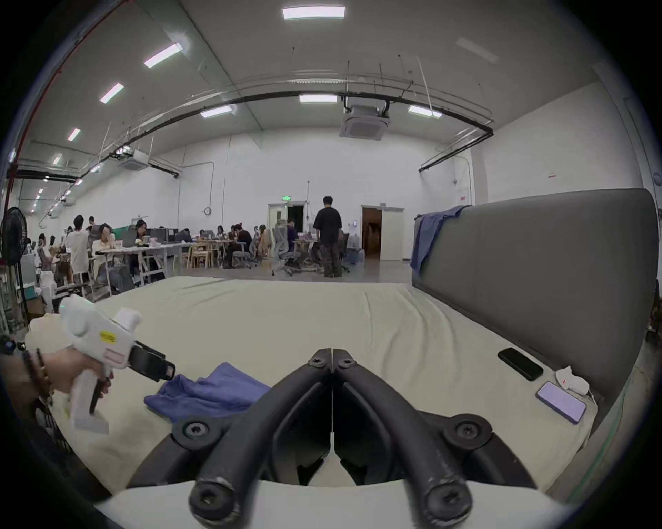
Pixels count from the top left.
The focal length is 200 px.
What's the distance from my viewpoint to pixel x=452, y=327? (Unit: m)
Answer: 0.651 m.
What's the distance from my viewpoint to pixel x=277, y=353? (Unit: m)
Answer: 0.511 m.
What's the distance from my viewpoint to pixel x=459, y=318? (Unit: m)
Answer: 0.724 m.
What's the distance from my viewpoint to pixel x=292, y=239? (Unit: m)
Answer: 4.132 m.
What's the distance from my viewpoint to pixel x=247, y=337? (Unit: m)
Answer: 0.589 m.
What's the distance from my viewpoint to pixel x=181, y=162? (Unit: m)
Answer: 6.493 m.
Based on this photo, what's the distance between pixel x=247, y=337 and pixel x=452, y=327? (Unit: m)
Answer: 0.762 m.
